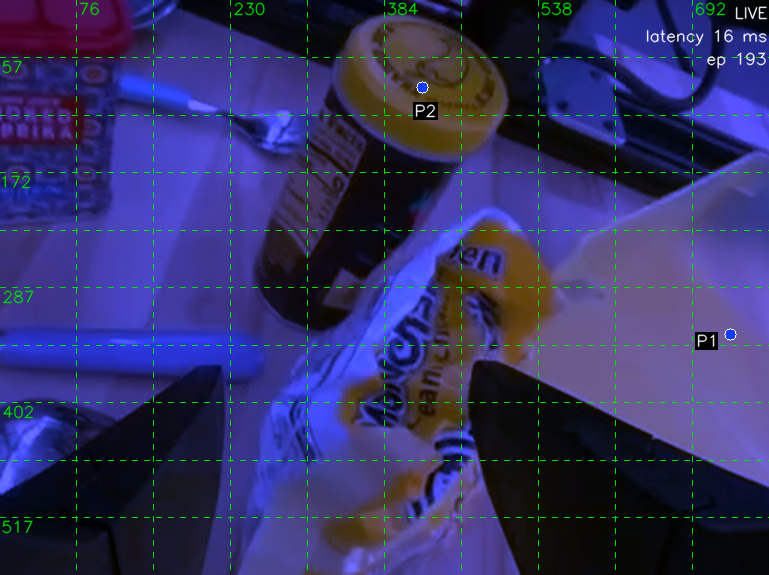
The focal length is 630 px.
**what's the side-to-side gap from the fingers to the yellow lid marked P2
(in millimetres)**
right: 21

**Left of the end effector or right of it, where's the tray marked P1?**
right

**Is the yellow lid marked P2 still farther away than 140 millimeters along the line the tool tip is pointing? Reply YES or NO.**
NO

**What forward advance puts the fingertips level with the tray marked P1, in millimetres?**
199

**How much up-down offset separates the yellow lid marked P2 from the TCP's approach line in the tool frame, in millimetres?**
up: 48

